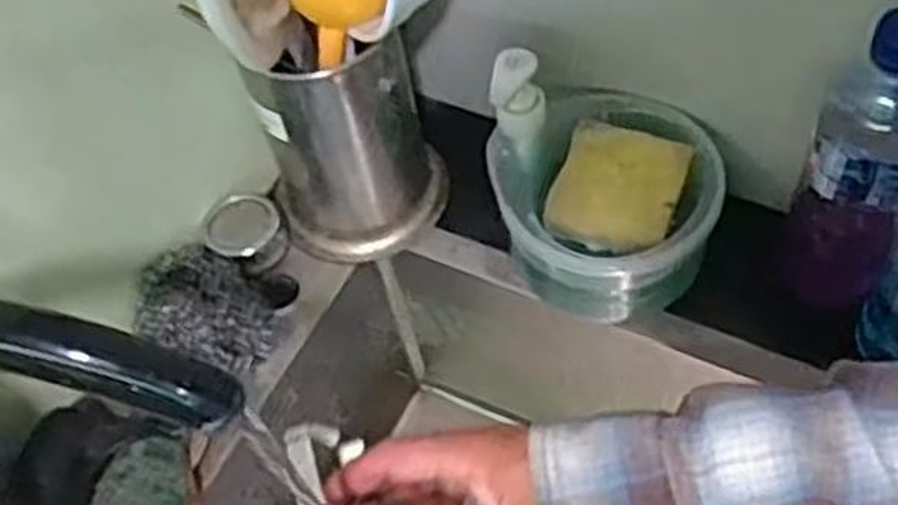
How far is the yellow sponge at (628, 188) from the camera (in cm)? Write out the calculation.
Edges: (636, 129), (594, 252)
True size: about 8.3 cm
Apparent size = sqrt((636 - 594)^2 + (252 - 129)^2) = 130 px
Focal length: about 1000 px
Distance from the camera = focal length * true size / apparent size = 1000 * 8.3 / 130 = 63.8 cm
